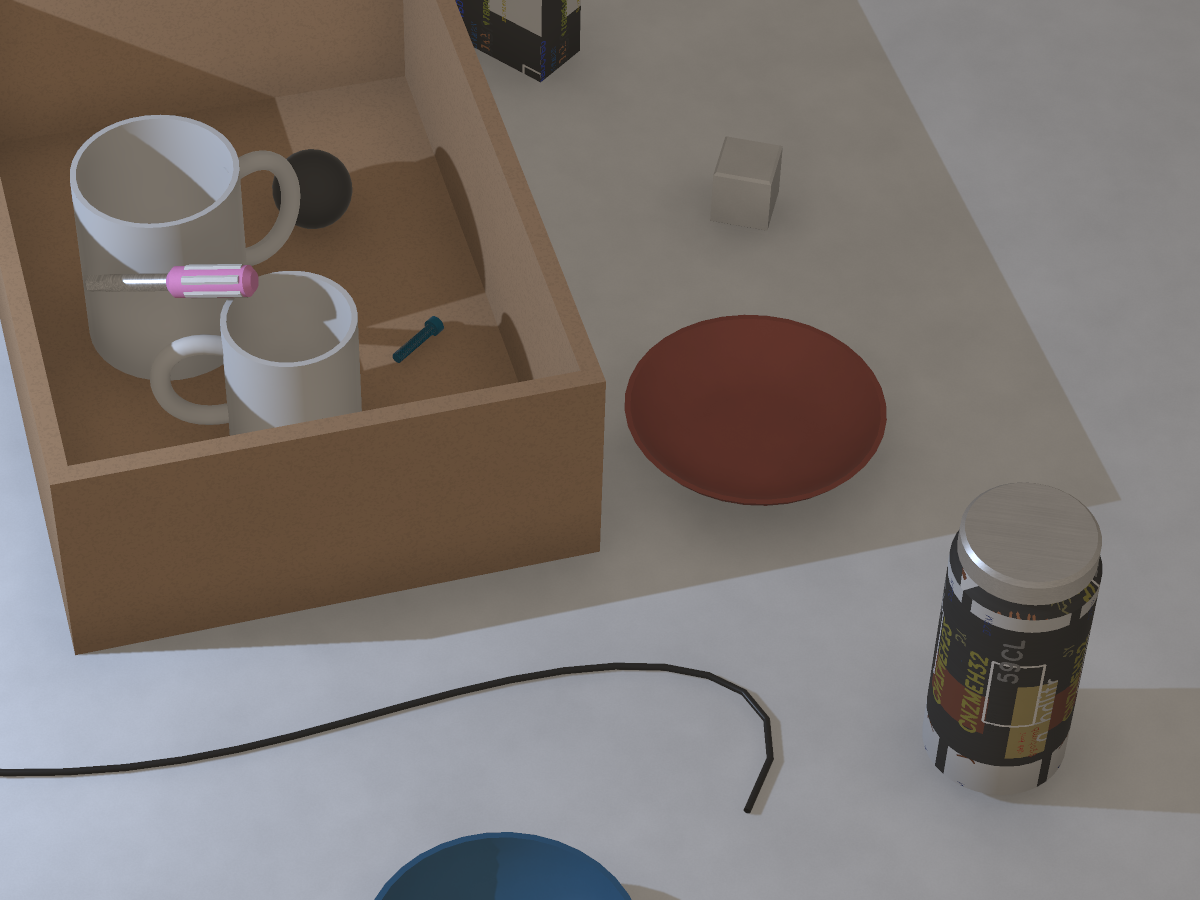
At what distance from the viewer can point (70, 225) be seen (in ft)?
5.70

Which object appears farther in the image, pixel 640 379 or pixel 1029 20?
pixel 1029 20

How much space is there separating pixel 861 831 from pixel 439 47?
495 millimetres

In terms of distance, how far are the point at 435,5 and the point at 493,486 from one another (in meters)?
0.30

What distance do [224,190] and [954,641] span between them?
467mm

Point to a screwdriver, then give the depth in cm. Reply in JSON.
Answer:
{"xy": [184, 281], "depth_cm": 157.6}

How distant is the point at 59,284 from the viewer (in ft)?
5.60

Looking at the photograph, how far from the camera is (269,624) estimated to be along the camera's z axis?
1554 millimetres

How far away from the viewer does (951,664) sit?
1444mm

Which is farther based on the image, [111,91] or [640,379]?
[111,91]

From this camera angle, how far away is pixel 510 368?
1672mm

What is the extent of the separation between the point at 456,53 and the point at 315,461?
279 millimetres

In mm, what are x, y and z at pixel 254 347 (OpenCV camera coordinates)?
(-173, -51, 1620)

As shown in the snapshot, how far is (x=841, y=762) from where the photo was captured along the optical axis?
1.50 meters

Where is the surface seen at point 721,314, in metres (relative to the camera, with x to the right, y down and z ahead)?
(0.064, -0.072, 1.708)

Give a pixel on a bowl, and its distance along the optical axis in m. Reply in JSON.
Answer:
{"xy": [755, 409], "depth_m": 1.655}

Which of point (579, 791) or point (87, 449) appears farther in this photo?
point (87, 449)

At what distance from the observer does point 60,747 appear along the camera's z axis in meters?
1.50

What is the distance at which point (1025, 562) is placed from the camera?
54.82 inches
